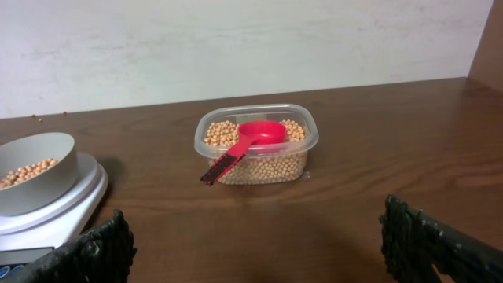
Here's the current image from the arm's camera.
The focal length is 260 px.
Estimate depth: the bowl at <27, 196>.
27.1 centimeters.
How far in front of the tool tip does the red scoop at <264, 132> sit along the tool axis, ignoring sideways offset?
24.7 centimeters.
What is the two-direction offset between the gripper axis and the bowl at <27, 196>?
23.9 centimeters to the left, 9.6 centimeters down.
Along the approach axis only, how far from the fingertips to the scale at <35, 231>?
14.1 centimeters.
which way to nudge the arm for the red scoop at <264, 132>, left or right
Right.
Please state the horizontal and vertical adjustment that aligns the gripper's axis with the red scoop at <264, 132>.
1.9 centimeters to the right, 6.3 centimeters down.
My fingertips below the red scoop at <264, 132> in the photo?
Yes.
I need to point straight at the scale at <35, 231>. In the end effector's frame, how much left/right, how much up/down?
24.0 centimeters to the left, 13.9 centimeters down.
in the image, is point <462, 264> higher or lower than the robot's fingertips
Lower.
